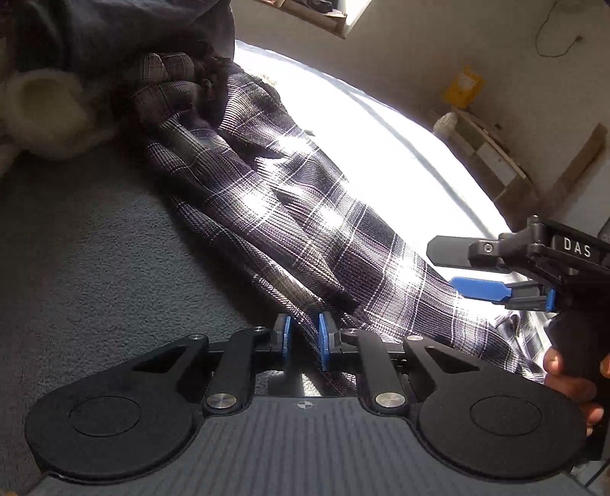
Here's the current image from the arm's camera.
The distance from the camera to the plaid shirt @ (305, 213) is eighteen centimetres.
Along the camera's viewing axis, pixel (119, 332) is eleven centimetres out.
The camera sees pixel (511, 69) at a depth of one hundred thirty-four centimetres.
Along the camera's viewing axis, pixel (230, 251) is fifteen centimetres out.
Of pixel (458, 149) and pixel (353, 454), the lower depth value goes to pixel (353, 454).
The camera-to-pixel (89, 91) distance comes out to fourteen centimetres.
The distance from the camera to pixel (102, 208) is fifteen centimetres.
